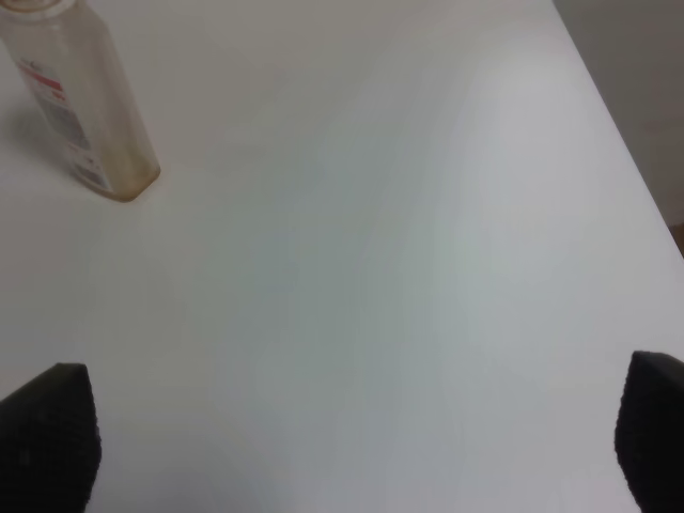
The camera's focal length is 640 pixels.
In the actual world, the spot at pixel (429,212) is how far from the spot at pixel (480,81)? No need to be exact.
Approximately 139 mm
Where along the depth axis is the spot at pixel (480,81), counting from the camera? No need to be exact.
Approximately 500 mm
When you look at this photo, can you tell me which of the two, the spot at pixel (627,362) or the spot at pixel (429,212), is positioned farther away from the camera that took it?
The spot at pixel (429,212)
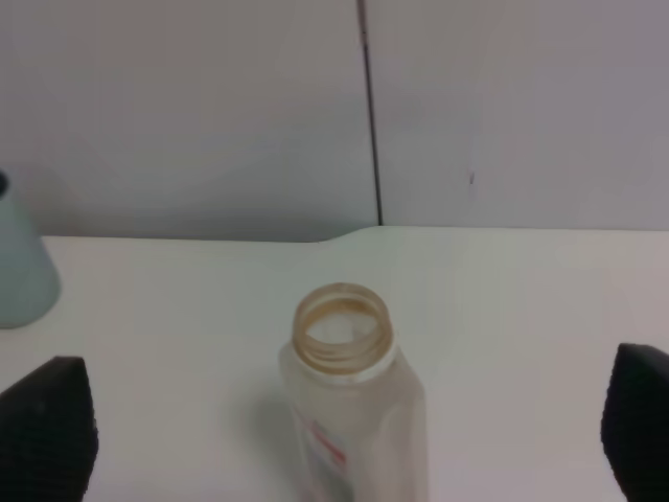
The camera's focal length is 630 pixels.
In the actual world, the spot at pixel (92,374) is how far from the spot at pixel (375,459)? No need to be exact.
Approximately 262 mm
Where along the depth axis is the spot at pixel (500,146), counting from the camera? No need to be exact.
Approximately 460 mm
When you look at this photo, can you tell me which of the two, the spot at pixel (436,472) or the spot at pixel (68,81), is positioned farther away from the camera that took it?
The spot at pixel (68,81)
